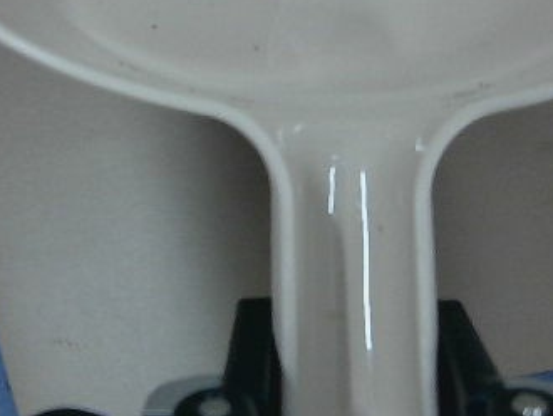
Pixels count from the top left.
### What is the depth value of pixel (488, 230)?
about 0.297 m

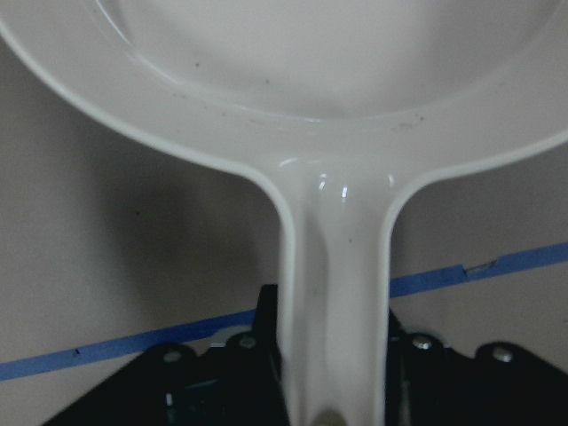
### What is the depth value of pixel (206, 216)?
about 0.189 m

